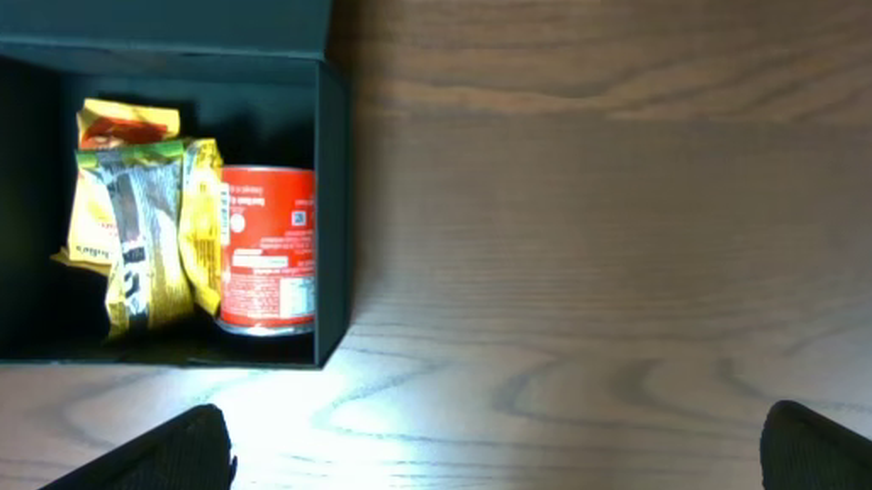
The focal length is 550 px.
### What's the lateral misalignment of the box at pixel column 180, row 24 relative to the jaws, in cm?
left: 16.9 cm

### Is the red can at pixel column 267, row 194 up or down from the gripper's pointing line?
down

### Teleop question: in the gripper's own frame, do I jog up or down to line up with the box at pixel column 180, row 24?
up

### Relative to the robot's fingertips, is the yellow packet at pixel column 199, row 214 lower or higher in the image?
higher

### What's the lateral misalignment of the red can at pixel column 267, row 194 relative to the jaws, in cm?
left: 13.3 cm

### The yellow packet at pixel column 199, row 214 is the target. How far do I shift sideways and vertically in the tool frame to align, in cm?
left: 18.5 cm and down: 5.7 cm

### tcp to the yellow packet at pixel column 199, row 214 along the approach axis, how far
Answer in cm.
25.1 cm

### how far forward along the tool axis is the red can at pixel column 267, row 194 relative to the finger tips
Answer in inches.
9.3 in

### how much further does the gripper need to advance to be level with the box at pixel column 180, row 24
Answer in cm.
24.7 cm

